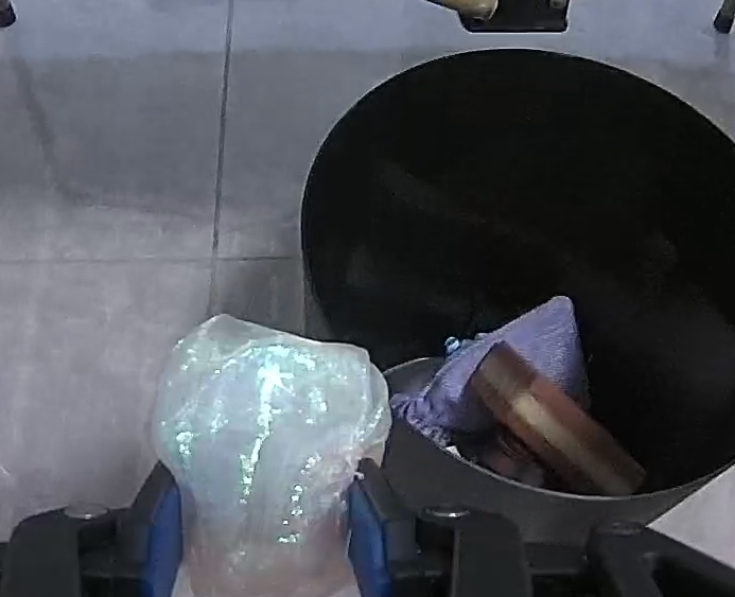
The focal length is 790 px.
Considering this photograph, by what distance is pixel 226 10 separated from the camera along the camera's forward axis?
0.79 meters

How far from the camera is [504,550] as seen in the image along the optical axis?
3.67 inches

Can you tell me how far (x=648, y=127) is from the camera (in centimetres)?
36.8

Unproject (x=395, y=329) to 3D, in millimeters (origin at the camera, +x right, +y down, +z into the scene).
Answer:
(18, 20, 528)

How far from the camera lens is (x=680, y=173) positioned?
1.213 feet

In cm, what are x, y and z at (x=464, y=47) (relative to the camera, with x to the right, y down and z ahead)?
(10.2, -25.4, 77.7)

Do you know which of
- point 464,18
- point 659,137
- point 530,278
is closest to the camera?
point 464,18

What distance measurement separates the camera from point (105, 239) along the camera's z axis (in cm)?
61.9

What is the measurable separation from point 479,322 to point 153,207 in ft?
0.95

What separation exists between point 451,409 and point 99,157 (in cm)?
39.3

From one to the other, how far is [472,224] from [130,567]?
0.38 meters

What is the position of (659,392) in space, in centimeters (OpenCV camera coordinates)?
(16.8, 5.4, 43.0)

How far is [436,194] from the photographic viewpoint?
424mm

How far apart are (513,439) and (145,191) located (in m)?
0.38

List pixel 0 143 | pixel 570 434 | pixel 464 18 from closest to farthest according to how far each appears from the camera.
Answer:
1. pixel 464 18
2. pixel 570 434
3. pixel 0 143

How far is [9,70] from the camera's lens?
0.72 meters

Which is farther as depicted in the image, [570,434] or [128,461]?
[128,461]

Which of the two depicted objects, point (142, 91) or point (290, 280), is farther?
point (142, 91)

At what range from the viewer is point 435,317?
0.53m

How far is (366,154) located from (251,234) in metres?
0.29

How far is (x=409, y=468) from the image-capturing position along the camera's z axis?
0.909 ft

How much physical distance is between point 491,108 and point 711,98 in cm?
50.9

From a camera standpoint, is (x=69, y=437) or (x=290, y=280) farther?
(x=290, y=280)
